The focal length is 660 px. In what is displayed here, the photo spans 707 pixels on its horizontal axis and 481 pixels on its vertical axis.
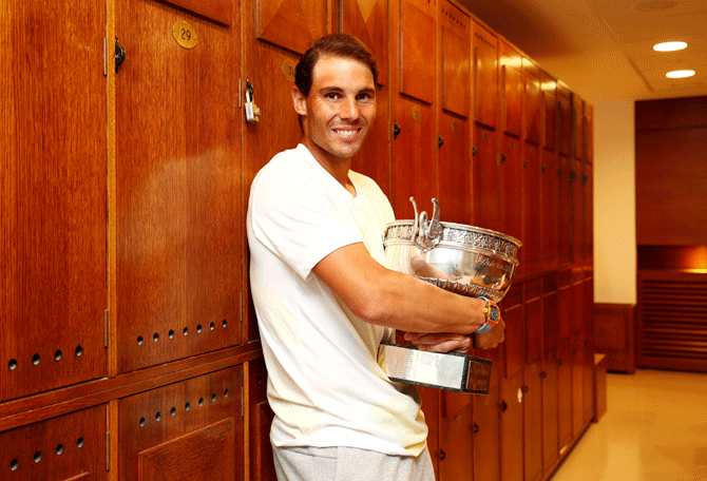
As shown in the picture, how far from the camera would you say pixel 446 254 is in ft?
4.49

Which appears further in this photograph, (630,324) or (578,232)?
(630,324)

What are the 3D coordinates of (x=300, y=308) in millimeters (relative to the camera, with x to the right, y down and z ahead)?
(-117, 149, 1445)

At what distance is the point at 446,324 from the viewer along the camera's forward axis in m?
1.40

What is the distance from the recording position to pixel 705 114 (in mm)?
6812

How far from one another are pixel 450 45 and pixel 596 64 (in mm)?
3275

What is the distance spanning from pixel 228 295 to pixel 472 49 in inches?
71.8

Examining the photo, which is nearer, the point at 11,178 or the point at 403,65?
the point at 11,178

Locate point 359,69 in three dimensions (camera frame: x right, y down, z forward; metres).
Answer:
(0.01, -0.40, 1.53)

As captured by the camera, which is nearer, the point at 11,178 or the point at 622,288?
the point at 11,178

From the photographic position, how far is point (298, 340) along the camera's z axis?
1.45m

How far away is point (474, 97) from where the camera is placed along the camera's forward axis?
2.88m

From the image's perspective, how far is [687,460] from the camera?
4234 millimetres

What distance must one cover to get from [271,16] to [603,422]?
180 inches

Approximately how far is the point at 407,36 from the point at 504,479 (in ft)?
7.18

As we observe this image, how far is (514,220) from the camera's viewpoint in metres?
3.37

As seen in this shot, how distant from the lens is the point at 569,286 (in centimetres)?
437

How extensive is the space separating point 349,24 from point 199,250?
91 cm

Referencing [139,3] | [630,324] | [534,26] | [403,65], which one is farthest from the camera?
[630,324]

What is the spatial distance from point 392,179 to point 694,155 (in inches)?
230

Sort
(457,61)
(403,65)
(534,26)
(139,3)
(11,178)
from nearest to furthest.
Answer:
(11,178)
(139,3)
(403,65)
(457,61)
(534,26)

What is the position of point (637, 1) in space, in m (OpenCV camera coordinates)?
(1.66, -1.39, 3.84)

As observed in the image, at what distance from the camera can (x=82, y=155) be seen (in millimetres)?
1187
